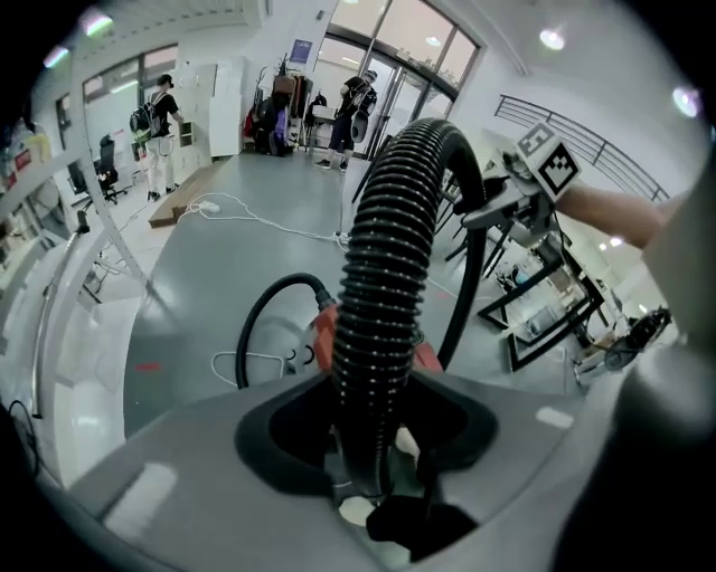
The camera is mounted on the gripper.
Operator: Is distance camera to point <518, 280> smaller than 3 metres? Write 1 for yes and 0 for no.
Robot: 1
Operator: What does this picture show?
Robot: A fisheye view of a bright indoor workspace with a thick ribbed black hose in front, a hand-held device with a patterned marker block at the right, and two people standing in the background.
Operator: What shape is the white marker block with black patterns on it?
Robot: Like a cube
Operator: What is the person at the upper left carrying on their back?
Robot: A backpack
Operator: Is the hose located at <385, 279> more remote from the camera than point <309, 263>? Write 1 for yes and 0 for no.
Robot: 0
